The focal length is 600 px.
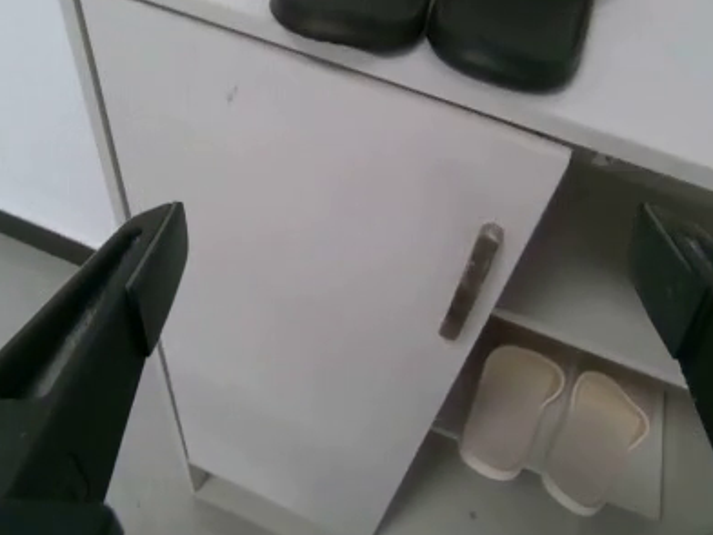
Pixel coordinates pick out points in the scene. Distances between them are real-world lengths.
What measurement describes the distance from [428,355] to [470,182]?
0.528 feet

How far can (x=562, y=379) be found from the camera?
2.203 ft

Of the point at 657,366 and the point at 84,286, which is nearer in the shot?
the point at 84,286

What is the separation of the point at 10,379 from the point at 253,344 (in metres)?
0.427

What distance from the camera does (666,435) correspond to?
0.644m

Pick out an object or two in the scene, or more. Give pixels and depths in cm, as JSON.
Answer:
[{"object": "white slippers", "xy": [564, 426], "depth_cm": 64.5}]

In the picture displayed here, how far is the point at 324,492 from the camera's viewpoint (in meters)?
0.692

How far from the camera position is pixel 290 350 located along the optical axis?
1.602 ft

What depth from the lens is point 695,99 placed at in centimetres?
28.8

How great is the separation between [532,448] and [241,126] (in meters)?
0.478

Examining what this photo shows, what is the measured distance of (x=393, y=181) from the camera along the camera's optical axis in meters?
0.322

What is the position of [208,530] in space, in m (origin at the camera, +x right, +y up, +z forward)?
(-0.224, -0.397, 0.908)

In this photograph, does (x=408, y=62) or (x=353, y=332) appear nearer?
(x=408, y=62)

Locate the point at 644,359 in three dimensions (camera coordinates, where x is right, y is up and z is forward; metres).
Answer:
(0.229, -0.073, 0.467)

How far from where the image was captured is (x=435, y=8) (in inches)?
10.87

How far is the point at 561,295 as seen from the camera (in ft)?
1.626

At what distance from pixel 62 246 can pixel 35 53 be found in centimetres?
41.6

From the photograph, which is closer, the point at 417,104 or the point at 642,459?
the point at 417,104
